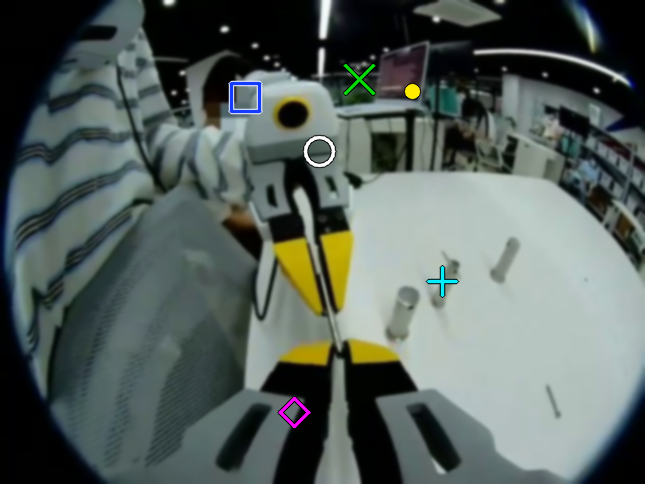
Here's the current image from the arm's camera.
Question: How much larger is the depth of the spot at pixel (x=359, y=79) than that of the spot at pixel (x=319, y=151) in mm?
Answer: 3874

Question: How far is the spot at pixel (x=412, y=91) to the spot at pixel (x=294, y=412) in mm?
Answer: 749

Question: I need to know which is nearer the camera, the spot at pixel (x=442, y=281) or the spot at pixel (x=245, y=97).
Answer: spot at pixel (x=245, y=97)

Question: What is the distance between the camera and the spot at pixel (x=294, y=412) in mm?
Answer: 47

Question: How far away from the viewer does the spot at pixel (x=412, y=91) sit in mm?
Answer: 504

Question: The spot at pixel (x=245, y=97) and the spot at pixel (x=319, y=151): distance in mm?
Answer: 81

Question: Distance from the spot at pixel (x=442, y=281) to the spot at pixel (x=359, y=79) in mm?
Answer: 5674

